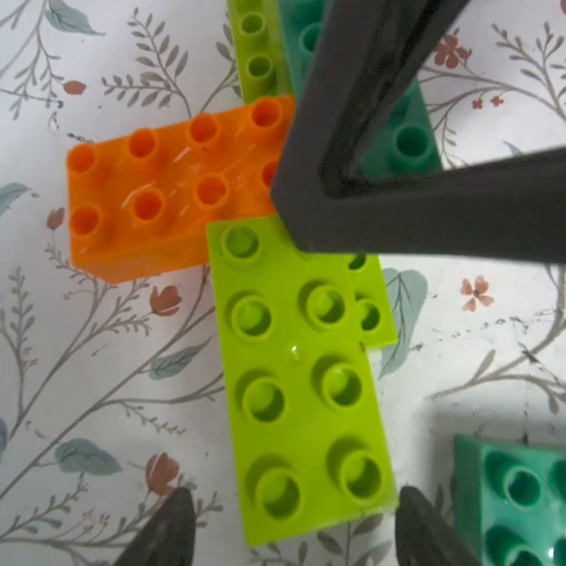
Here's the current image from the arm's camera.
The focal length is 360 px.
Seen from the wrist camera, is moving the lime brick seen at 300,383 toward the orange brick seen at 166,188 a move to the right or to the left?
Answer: left
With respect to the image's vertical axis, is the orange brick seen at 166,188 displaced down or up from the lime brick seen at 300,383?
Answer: up
